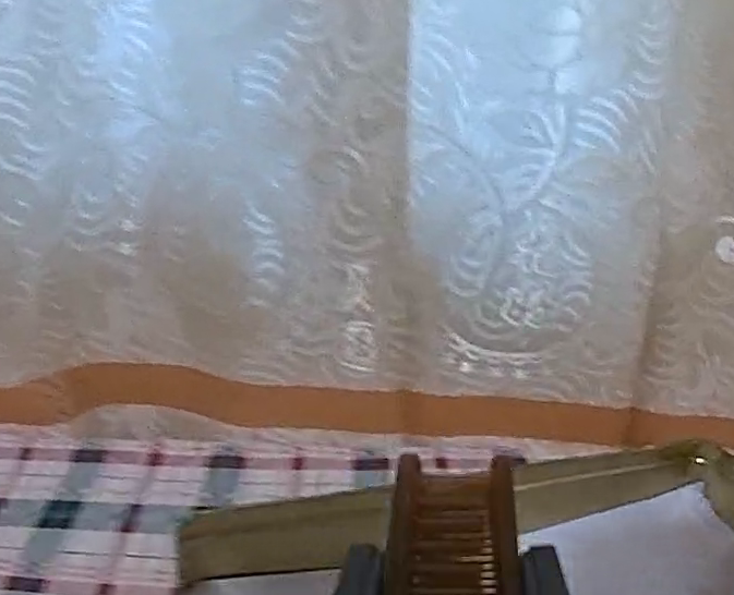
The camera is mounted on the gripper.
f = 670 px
the point at [650, 166] depth value - 34 cm.
the point at [603, 108] depth value - 33 cm.
the point at [226, 189] depth value - 36 cm.
the point at [712, 57] depth value - 34 cm.
